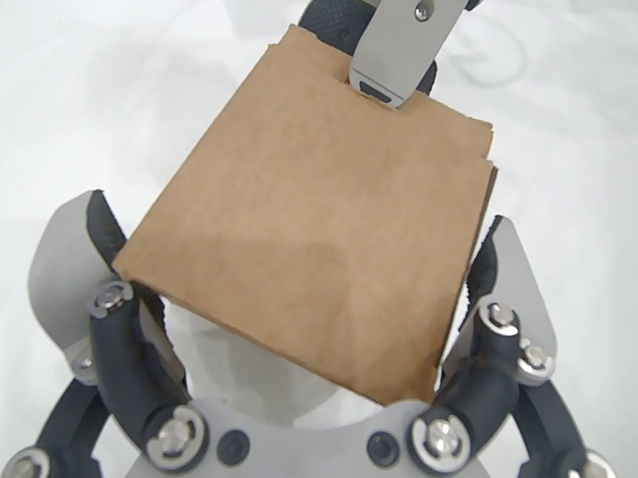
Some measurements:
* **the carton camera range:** 9.1cm.
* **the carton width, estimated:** 8.1cm.
